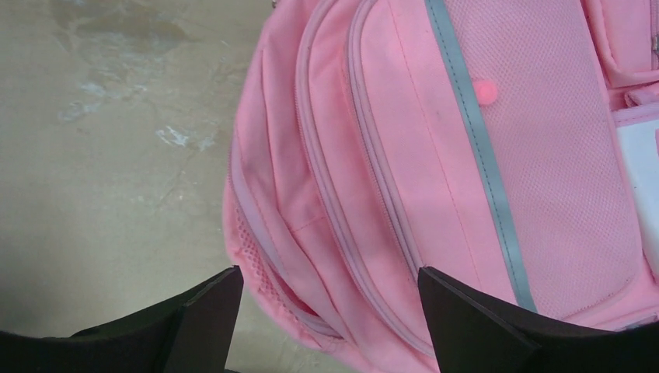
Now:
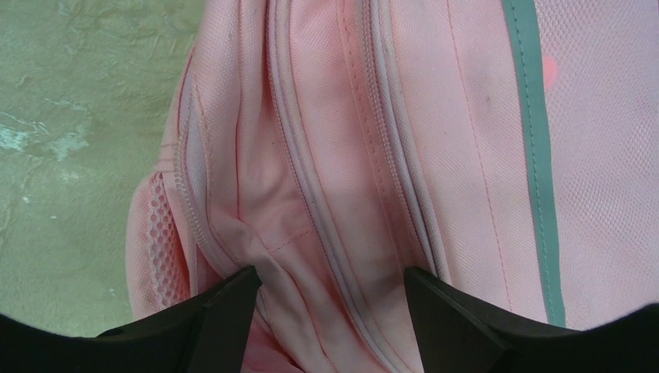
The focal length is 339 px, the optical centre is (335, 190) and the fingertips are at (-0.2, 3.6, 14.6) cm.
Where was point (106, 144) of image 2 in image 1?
[223, 143]
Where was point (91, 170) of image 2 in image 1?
[215, 158]
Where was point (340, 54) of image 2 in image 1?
[340, 90]
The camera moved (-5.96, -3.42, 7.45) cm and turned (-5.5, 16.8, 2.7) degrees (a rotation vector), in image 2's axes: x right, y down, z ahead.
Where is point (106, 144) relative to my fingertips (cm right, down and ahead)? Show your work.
Match in image 1: (223, 143)
Lens distortion: small
With the camera's turn undone = (223, 143) rotated by (5.5, -16.8, -2.7) degrees = (90, 107)
Disparity in y = 107 - 144 = -37 px
Pixels from centre = 107 - 190 = -83 px
Depth = (focal length * move down - pixels from centre * move ahead) / disparity = (339 * (-3.42) - (-83) * 7.45) / (-37) = (-1159.38 - (-618.35)) / (-37) = -541.03 / (-37) = 14.6 cm
Right of the camera = (x - centre x) * depth / focal length = (106 - 335) * 14.6 / 339 = -9.9 cm
Down from the camera = (y - centre y) * depth / focal length = (144 - 190) * 14.6 / 339 = -2.0 cm
From the fingertips = (right, down, depth) - fingertips = (-9.9, -2.0, 14.6) - (-0.2, 3.6, 14.6) = (-9.7, -5.6, 0.0) cm
Is that point where the fingertips would close? no
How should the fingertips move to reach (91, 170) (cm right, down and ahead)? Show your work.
Match in image 1: (215, 158)
Lens distortion: small
With the camera's turn undone = (215, 158) rotated by (5.5, -16.8, -2.7) degrees = (80, 126)
Disparity in y = 126 - 170 = -44 px
Pixels from centre = 126 - 190 = -64 px
Depth = (focal length * move down - pixels from centre * move ahead) / disparity = (339 * (-3.42) - (-64) * 7.45) / (-44) = (-1159.38 - (-476.8)) / (-44) = -682.58 / (-44) = 15.5 cm
Right of the camera = (x - centre x) * depth / focal length = (91 - 335) * 15.5 / 339 = -11.2 cm
Down from the camera = (y - centre y) * depth / focal length = (170 - 190) * 15.5 / 339 = -0.9 cm
From the fingertips = (right, down, depth) - fingertips = (-11.2, -0.9, 15.5) - (-0.2, 3.6, 14.6) = (-11.0, -4.5, 0.9) cm
Is that point where the fingertips would close? no
